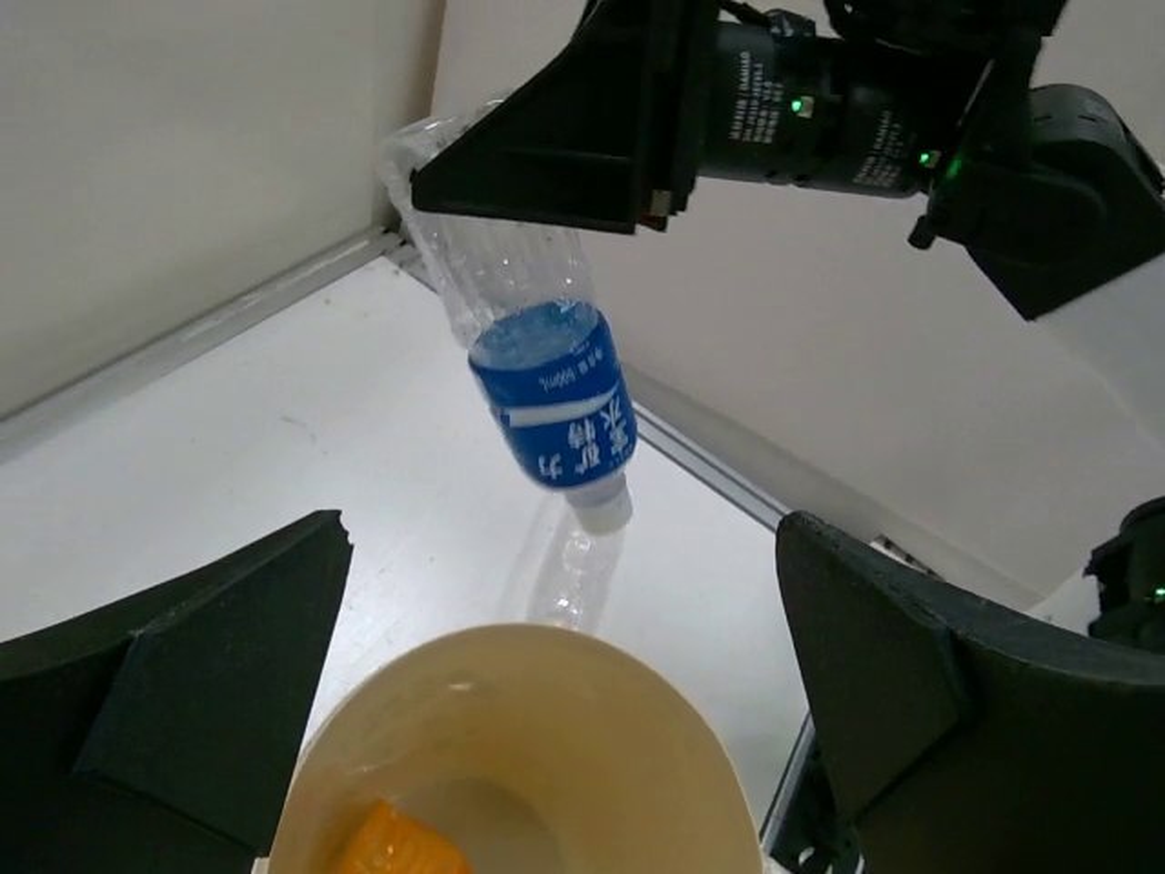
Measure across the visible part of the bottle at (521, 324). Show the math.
Actual size ≈ 5.8 cm
Edges: (469, 349), (592, 291)
Size in pixels = √((592 - 469)² + (349 - 291)²) = 136 px
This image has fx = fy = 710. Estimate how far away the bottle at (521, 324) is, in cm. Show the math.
Depth = focal length × actual size / size in pixels = 710 × 5.8 / 136 = 30.3 cm
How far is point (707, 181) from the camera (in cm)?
73.5
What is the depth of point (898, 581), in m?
0.101
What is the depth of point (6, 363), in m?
0.605
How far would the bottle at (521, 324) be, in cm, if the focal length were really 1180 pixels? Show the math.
Depth = focal length × actual size / size in pixels = 1180 × 5.8 / 136 = 50.3 cm
